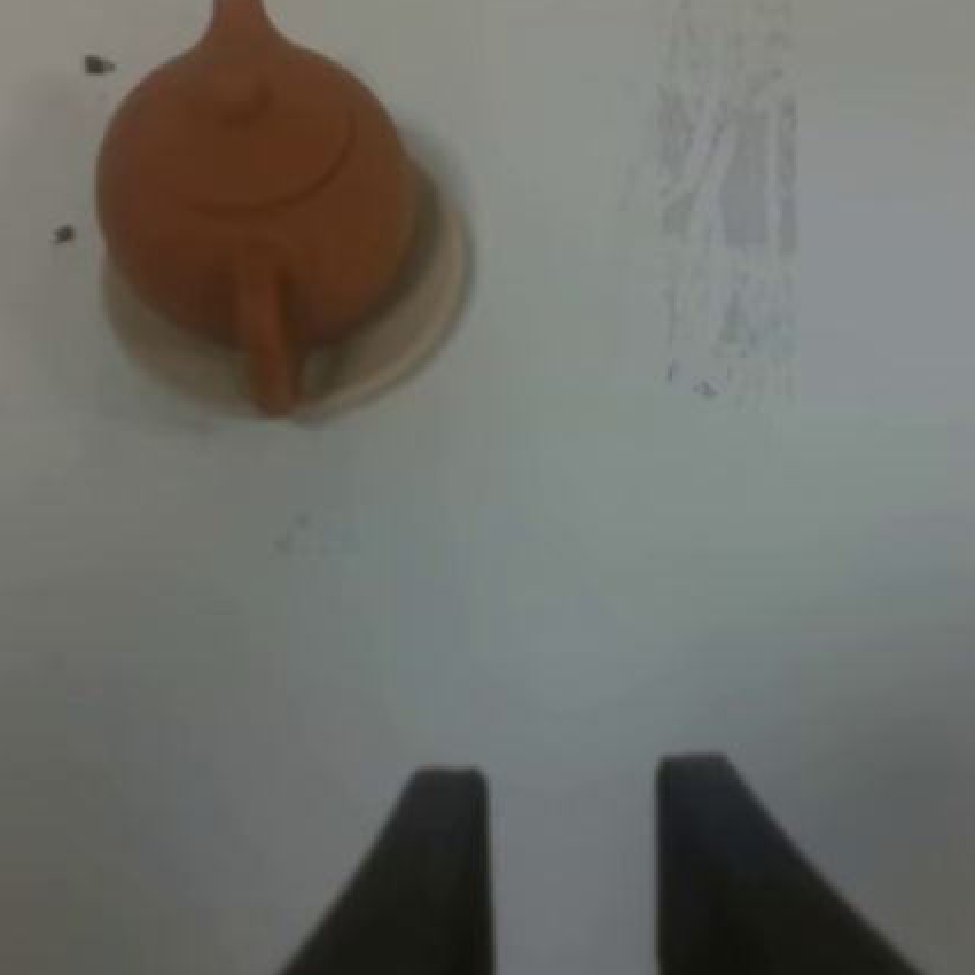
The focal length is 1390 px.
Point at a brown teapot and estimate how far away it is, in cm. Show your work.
Pixel: (255, 168)
Edges: (136, 90), (381, 308)
Apparent span = √((381 − 136)² + (308 − 90)²) = 328 px
Physical span ≈ 8.7 cm
Depth = focal length × physical span / apparent span = 1390 × 8.7 / 328 = 36.9 cm
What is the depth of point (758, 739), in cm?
35.8
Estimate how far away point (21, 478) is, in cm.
39.5
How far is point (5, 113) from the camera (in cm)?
45.6
